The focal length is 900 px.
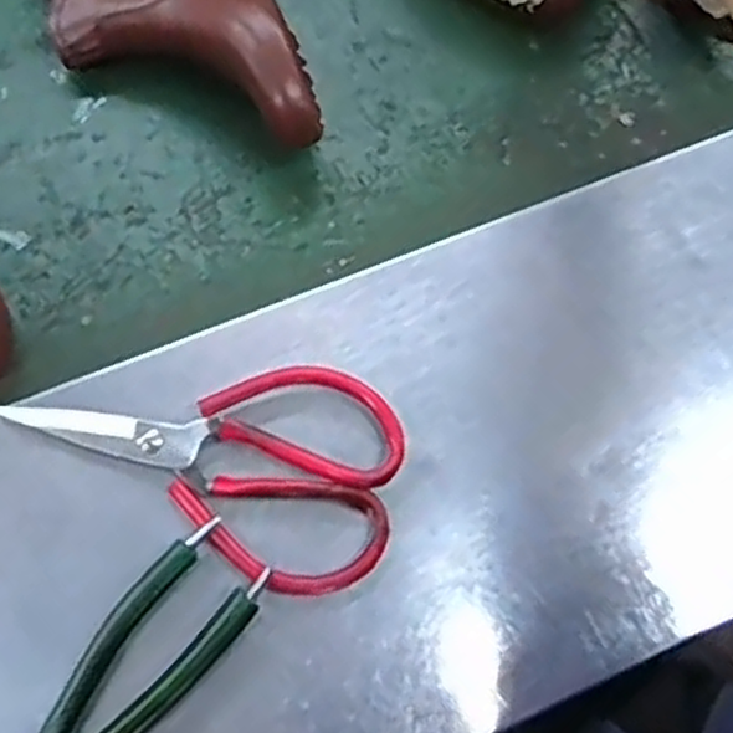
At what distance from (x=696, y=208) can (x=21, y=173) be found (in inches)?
16.34

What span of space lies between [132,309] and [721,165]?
362mm

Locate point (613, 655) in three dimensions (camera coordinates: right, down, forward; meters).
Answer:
(0.114, 0.131, 0.465)

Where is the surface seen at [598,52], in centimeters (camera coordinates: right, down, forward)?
(16.0, -21.7, 60.5)

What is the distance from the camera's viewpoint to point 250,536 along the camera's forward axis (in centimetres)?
46.3

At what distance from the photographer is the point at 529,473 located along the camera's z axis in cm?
48.8

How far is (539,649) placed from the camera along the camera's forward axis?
46.5cm

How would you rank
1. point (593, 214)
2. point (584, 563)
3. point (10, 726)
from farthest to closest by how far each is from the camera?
1. point (593, 214)
2. point (584, 563)
3. point (10, 726)

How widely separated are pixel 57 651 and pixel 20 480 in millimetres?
82

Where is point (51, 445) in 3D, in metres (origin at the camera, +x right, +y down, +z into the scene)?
(-0.161, 0.039, 0.461)

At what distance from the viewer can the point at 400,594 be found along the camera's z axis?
0.470 metres

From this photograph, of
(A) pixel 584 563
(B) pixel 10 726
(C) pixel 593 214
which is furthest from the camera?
(C) pixel 593 214

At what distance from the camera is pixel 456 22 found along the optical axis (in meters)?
0.606

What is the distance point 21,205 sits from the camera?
536 mm

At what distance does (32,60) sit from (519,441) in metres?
0.395

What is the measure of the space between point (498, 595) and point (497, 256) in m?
0.178

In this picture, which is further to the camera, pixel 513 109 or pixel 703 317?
pixel 513 109

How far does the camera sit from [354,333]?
1.624ft

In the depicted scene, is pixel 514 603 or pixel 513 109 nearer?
pixel 514 603

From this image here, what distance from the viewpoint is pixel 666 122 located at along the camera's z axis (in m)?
0.585

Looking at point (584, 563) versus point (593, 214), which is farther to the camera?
point (593, 214)

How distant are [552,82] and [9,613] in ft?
1.482

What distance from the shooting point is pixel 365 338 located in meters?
0.495
